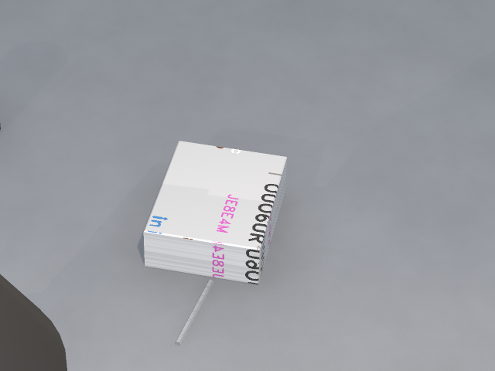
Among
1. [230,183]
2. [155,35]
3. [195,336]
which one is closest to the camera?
[195,336]

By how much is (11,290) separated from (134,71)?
1.777ft

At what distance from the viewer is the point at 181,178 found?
889 mm

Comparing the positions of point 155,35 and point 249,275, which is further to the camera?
point 155,35

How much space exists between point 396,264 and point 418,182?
7.9cm

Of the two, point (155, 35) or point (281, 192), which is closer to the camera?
point (281, 192)

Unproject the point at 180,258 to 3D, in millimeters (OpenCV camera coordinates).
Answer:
(-40, 43, 861)

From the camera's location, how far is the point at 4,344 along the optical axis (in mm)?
473

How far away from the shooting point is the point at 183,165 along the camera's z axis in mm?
899

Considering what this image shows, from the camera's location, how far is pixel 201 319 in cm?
84.1

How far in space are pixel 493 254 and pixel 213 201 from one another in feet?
0.571

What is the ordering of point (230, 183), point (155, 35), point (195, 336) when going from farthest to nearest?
point (155, 35) → point (230, 183) → point (195, 336)

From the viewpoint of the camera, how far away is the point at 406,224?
90.6 cm

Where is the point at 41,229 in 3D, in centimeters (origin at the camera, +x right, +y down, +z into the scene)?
(-12.7, 2.7, 89.5)

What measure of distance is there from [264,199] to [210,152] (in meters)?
0.055

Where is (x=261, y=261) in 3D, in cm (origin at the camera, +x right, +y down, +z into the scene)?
(0.8, 4.5, 85.8)

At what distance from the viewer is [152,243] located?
858 mm

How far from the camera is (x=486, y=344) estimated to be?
831mm

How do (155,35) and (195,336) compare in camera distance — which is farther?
(155,35)

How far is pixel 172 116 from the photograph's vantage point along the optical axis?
982 mm

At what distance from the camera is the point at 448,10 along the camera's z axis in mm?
1085

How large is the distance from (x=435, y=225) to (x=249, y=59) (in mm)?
207

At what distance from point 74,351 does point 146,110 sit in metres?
0.223
